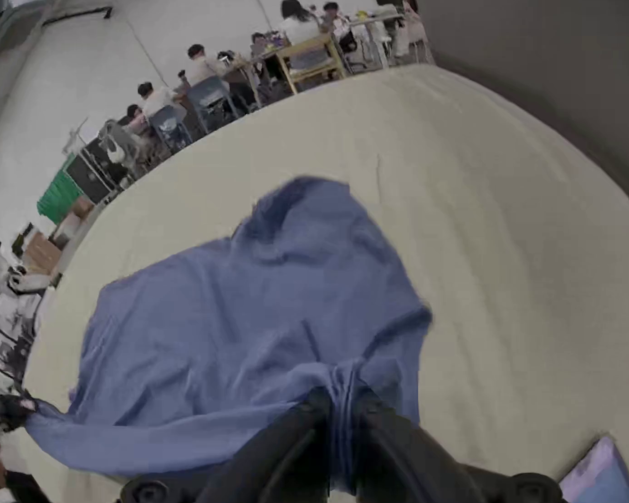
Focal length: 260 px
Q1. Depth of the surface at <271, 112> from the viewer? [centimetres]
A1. The surface at <271, 112> sits about 95.0 cm away.

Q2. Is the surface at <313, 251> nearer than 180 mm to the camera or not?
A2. no

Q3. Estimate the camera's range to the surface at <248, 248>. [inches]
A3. The surface at <248, 248> sits about 14.7 in away.

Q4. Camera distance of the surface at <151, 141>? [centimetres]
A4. The surface at <151, 141> sits about 324.0 cm away.

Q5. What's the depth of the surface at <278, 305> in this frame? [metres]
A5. Maybe 0.293 m.

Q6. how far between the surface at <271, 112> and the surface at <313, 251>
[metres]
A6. approx 0.858 m

